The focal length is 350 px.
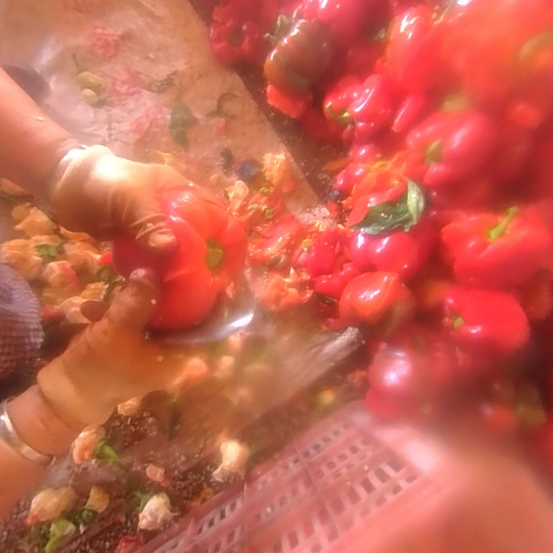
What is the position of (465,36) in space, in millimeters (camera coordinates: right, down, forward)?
(219, -279, 401)

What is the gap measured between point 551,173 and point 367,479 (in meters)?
0.446

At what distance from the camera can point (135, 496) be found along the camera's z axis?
46.7 centimetres

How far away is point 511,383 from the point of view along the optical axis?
0.486 meters

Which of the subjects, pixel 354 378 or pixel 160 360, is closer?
pixel 160 360

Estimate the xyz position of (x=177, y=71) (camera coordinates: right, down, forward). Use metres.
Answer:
(-0.168, -0.347, 0.584)

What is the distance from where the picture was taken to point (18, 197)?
0.533 meters

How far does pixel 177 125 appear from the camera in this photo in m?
0.558

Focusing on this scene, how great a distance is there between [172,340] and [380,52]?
48.3 cm

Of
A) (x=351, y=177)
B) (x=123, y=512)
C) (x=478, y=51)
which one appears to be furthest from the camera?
(x=351, y=177)

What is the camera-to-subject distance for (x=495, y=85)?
404 millimetres

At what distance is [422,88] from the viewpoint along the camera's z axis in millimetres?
451

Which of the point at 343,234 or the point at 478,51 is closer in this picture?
the point at 478,51

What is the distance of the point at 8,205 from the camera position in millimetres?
529

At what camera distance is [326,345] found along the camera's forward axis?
0.524 m

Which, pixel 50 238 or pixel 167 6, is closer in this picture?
pixel 50 238

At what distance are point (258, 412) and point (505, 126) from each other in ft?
1.632

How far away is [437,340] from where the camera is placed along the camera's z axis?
1.572 feet

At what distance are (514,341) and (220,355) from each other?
1.226 ft

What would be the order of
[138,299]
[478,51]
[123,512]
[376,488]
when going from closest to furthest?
[138,299], [376,488], [478,51], [123,512]

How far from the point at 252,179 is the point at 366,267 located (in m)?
0.228

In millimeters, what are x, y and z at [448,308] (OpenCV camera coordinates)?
(234, 44, 470)

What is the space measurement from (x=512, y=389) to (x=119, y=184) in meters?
0.553
